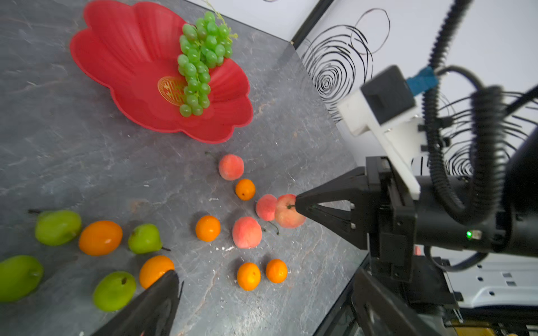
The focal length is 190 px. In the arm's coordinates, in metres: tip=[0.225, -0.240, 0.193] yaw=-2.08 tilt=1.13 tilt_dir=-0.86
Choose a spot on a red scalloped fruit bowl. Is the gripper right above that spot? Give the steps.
Red scalloped fruit bowl: at (126, 51)
Where the gripper would land: (175, 286)
Error right in the image ≈ -0.146 m
Error up in the image ≈ 0.295 m
Image right, in the arm's axes = (cos(yaw), sin(yaw)) = (cos(-2.08), sin(-2.08)) = (-0.487, -0.873)
Image up, in the arm's axes = (-sin(yaw), cos(yaw)) = (0.873, -0.487)
Move = error right × image right + error up × image up = -0.146 × (-0.487, -0.873) + 0.295 × (0.873, -0.487) = (0.329, -0.016) m
New position = tip + move = (0.225, -0.240) + (0.329, -0.016) = (0.554, -0.256) m
Length of the move = √(0.329² + (-0.016)²) = 0.329 m
Lined up (within 0.02 m)? 0.329 ≥ 0.02, so no
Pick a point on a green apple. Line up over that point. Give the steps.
Green apple: at (115, 291)
Where the gripper would land: (175, 286)
Error right in the image ≈ -0.059 m
Error up in the image ≈ -0.005 m
Image right, in the arm's axes = (cos(yaw), sin(yaw)) = (cos(-2.08), sin(-2.08)) = (-0.487, -0.873)
Image up, in the arm's axes = (-sin(yaw), cos(yaw)) = (0.873, -0.487)
Move = error right × image right + error up × image up = -0.059 × (-0.487, -0.873) + (-0.005) × (0.873, -0.487) = (0.024, 0.054) m
New position = tip + move = (0.225, -0.240) + (0.024, 0.054) = (0.249, -0.186) m
Length of the move = √(0.024² + 0.054²) = 0.059 m
Lined up before the move (within 0.02 m)? 0.059 ≥ 0.02, so no
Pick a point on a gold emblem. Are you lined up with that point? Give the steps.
Gold emblem: at (171, 85)
Where the gripper would land: (175, 286)
Error right in the image ≈ -0.076 m
Error up in the image ≈ 0.283 m
Image right, in the arm's axes = (cos(yaw), sin(yaw)) = (cos(-2.08), sin(-2.08)) = (-0.487, -0.873)
Image up, in the arm's axes = (-sin(yaw), cos(yaw)) = (0.873, -0.487)
Move = error right × image right + error up × image up = -0.076 × (-0.487, -0.873) + 0.283 × (0.873, -0.487) = (0.284, -0.071) m
New position = tip + move = (0.225, -0.240) + (0.284, -0.071) = (0.509, -0.311) m
Length of the move = √(0.284² + (-0.071)²) = 0.293 m
Lined up (within 0.02 m)? 0.293 ≥ 0.02, so no
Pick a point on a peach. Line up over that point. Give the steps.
Peach: at (247, 229)
Where the gripper would land: (175, 286)
Error right in the image ≈ 0.071 m
Error up in the image ≈ 0.065 m
Image right, in the arm's axes = (cos(yaw), sin(yaw)) = (cos(-2.08), sin(-2.08)) = (-0.487, -0.873)
Image up, in the arm's axes = (-sin(yaw), cos(yaw)) = (0.873, -0.487)
Move = error right × image right + error up × image up = 0.071 × (-0.487, -0.873) + 0.065 × (0.873, -0.487) = (0.022, -0.094) m
New position = tip + move = (0.225, -0.240) + (0.022, -0.094) = (0.247, -0.334) m
Length of the move = √(0.022² + (-0.094)²) = 0.097 m
Lined up before the move (within 0.02 m)? 0.097 ≥ 0.02, so no
